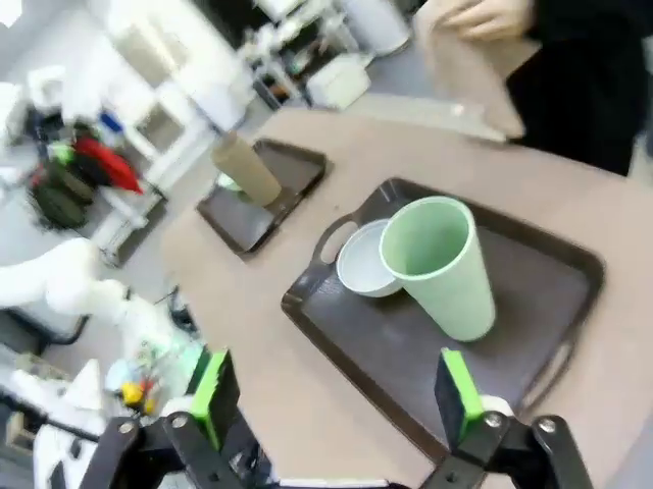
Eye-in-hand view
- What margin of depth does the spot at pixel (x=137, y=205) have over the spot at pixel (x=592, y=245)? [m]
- Approximately 3.578 meters.
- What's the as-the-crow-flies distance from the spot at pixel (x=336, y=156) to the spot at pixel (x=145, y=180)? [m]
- Approximately 3.907 meters.
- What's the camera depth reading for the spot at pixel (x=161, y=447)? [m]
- Approximately 0.085 meters.
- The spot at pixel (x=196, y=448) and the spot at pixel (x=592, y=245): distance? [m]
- Approximately 0.462 meters.
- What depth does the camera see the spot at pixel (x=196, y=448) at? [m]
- Approximately 0.080 meters.
